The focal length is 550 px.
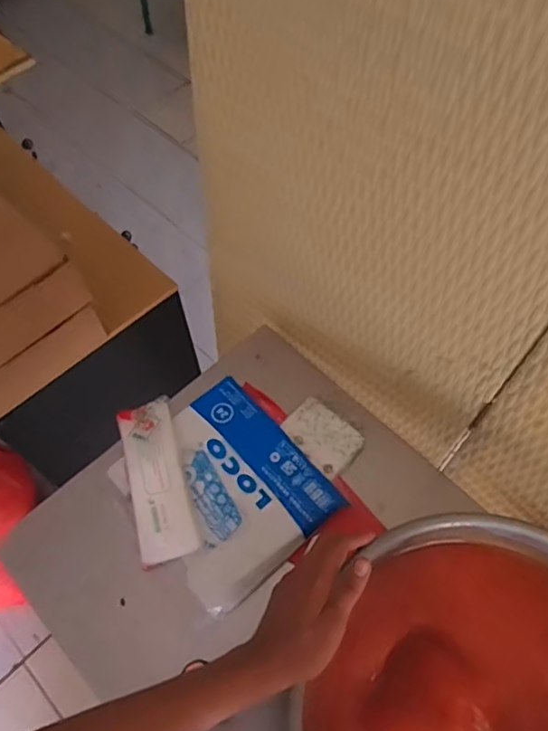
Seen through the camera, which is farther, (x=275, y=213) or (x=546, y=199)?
(x=275, y=213)

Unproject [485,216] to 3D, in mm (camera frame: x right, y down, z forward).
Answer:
(196, -138, 514)

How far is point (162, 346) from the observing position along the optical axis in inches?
42.79

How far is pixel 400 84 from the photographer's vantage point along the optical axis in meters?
0.49

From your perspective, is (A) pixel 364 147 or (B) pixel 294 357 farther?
(B) pixel 294 357

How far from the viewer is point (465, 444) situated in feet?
2.47

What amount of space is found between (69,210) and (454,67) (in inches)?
35.20

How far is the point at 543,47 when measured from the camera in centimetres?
39.1

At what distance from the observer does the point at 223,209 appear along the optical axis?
838 mm

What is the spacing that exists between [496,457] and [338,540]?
0.30 metres

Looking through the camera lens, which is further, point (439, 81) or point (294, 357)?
point (294, 357)

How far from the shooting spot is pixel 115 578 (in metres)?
0.69

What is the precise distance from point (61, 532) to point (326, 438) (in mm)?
373

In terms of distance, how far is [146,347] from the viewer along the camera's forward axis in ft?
3.41

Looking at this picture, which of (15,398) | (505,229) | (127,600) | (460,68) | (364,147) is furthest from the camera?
(15,398)

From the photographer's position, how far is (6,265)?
0.88 m

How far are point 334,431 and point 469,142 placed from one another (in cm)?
42.7

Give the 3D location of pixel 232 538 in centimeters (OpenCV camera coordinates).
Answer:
(-5.2, 22.1, 69.7)

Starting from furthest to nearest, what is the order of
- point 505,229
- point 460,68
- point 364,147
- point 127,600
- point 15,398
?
point 15,398 → point 127,600 → point 364,147 → point 505,229 → point 460,68

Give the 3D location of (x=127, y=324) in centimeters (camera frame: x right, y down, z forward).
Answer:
(-25.8, -7.2, 98.0)

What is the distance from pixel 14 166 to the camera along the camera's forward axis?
119.9cm

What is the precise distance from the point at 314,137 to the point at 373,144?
0.08 metres

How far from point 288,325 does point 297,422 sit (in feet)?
0.58
